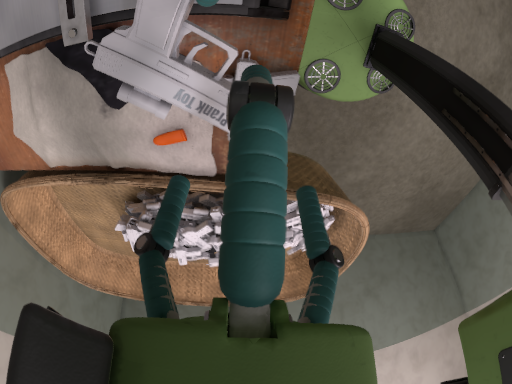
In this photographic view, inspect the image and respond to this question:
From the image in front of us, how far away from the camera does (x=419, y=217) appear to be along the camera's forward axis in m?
2.00

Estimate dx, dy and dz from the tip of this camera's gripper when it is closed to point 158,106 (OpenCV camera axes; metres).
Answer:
(-0.063, -0.044, 0.017)

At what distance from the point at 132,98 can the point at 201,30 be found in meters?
0.07

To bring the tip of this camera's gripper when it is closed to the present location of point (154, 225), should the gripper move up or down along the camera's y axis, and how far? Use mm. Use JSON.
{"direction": "down", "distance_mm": 34}

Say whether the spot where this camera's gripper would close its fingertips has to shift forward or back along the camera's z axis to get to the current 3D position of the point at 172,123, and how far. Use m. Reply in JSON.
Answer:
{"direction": "forward", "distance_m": 0.198}

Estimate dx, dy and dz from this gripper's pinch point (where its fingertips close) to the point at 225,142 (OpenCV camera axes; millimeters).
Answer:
(-44, -63, 239)

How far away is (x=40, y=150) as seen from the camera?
12.74 inches

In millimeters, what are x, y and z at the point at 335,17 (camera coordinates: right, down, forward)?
(255, -559, 579)

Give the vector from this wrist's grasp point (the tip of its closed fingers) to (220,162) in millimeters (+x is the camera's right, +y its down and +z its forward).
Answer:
(-56, -35, 270)

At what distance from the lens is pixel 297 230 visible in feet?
2.28

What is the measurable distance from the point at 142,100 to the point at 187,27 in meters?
0.06

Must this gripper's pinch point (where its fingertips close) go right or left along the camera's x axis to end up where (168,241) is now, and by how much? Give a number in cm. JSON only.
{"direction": "left", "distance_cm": 4.0}

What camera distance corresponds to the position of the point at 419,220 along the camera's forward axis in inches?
80.63

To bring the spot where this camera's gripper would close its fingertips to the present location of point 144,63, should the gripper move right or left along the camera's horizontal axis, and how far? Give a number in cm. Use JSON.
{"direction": "left", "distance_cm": 6.4}

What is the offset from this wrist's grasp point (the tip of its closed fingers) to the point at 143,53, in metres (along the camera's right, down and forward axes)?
(-0.064, -0.069, -0.015)

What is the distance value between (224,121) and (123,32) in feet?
0.30

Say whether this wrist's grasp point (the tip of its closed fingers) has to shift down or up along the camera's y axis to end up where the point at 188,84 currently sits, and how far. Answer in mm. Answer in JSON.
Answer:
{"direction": "up", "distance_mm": 53}

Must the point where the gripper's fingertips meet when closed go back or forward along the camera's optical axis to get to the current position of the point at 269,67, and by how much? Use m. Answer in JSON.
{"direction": "forward", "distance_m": 0.149}

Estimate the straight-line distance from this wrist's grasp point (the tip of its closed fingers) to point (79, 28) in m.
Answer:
0.20

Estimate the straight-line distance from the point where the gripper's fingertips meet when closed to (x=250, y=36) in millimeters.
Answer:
210
